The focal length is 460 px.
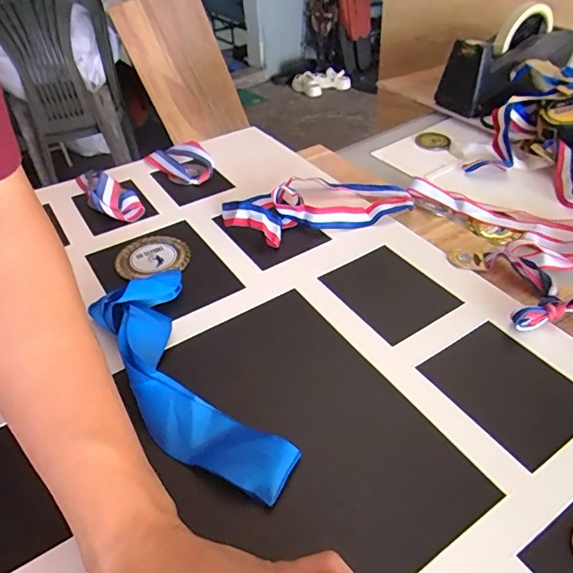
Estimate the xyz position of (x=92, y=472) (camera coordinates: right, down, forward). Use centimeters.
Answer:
(-10.1, 9.7, 23.5)

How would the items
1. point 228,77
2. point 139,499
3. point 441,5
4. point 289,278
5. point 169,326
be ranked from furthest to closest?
point 228,77, point 441,5, point 289,278, point 169,326, point 139,499

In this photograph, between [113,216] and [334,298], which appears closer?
[334,298]

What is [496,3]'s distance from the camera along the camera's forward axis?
2.662ft

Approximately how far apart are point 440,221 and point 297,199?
0.533 feet

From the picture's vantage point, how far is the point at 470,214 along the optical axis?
53.6cm

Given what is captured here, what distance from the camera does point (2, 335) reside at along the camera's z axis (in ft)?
0.849

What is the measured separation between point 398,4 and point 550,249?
0.638 meters

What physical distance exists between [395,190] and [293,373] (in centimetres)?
25.1

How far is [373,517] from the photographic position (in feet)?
1.286

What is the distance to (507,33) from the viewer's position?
0.698 meters

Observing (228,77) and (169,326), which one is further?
(228,77)

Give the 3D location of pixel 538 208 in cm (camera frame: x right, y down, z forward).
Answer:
(29.2, -9.0, 53.9)

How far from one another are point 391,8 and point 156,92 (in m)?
1.079

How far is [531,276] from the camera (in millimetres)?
432

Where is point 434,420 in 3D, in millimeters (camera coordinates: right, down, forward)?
(108, 98, 332)

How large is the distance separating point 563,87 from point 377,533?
2.050 feet

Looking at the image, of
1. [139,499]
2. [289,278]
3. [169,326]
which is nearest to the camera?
[139,499]

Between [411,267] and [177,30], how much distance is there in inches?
69.51

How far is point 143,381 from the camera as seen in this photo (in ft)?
1.062

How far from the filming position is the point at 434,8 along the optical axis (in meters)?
0.877

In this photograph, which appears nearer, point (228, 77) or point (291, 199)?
point (291, 199)

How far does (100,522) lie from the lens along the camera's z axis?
0.226 meters
